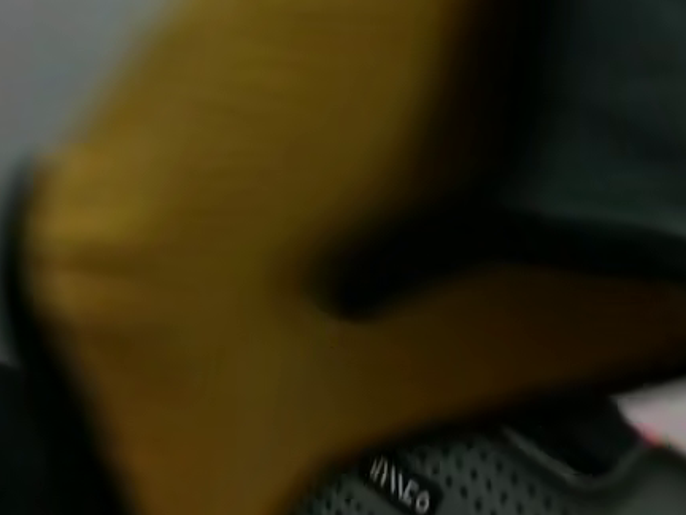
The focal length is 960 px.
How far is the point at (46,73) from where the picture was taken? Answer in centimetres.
64.0 cm, roughly.
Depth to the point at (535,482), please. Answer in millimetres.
It's about 467 mm away.
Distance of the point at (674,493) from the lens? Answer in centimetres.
Depth: 42.6 cm.
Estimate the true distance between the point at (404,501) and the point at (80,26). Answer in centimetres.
Estimated: 37.4 cm.
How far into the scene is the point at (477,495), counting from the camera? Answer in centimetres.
I'd say 48.3 cm.
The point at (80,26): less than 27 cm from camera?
no
